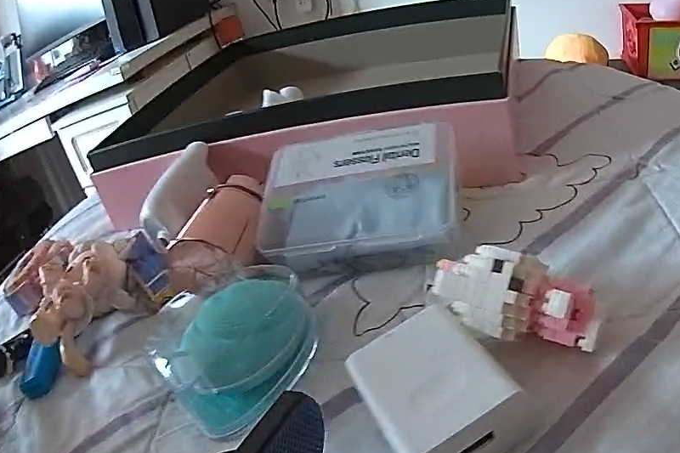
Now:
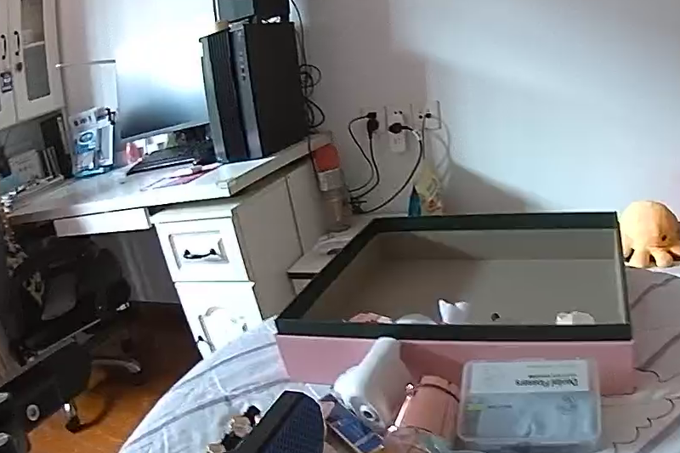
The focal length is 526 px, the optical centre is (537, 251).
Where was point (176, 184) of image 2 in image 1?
[74, 84]
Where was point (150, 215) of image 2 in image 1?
[51, 123]
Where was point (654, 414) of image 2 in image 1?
[547, 204]
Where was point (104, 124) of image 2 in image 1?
[12, 50]
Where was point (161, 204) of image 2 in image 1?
[60, 108]
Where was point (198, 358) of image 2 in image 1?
hidden
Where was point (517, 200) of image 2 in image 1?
hidden
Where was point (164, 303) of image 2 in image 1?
hidden
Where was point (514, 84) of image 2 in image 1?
out of view
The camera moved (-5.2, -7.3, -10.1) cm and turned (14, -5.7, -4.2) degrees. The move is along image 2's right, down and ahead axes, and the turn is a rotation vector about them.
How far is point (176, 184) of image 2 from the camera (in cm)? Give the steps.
Same point in image 1: (74, 84)
Lens distortion: too large to triangulate
Depth by eye ≈ 111.9 cm
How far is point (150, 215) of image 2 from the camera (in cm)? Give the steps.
Same point in image 1: (51, 123)
Lens distortion: too large to triangulate
Depth by eye ≈ 109.8 cm
